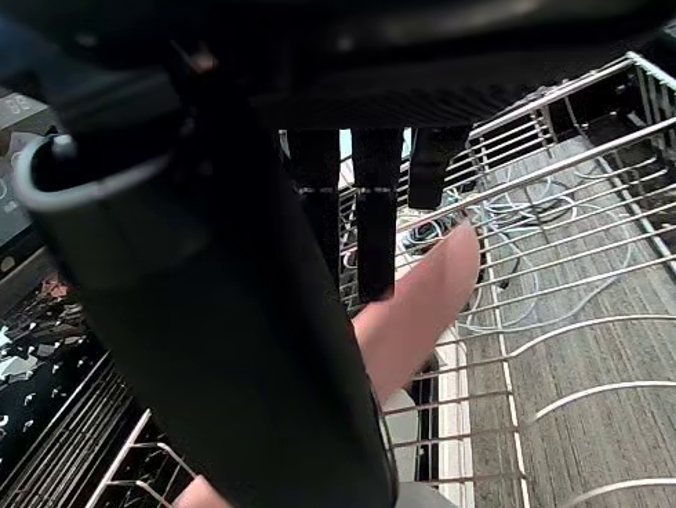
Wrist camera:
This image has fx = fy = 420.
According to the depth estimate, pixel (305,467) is 71 mm from the camera.
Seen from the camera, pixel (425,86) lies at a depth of 59 mm.
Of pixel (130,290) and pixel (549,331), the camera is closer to pixel (130,290).
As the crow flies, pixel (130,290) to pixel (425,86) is 48 mm.
